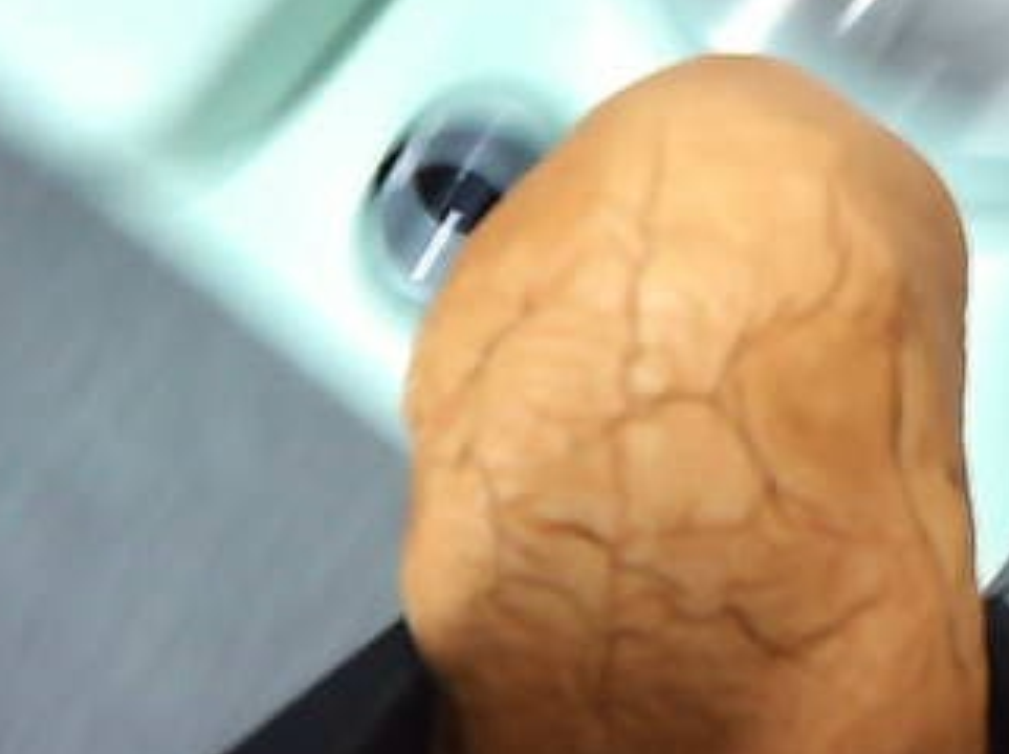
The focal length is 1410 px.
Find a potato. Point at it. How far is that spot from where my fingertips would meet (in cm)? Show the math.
Where the fingertips would meet: at (712, 652), depth ≈ 12.3 cm
Potato: at (696, 724), depth ≈ 10.5 cm
Ahead = object depth − fingertip depth = 10.5 − 12.3 = -1.8 cm
Right of the fingertips ≈ -0.1 cm
Down from the fingertips ≈ 0.1 cm
Distance = √(ahead² + right² + down²) = √((-1.8)² + (-0.1)² + 0.1²) = 1.8 cm
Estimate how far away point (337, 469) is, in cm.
35.7
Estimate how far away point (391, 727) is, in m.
0.10
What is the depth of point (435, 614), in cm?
11.0
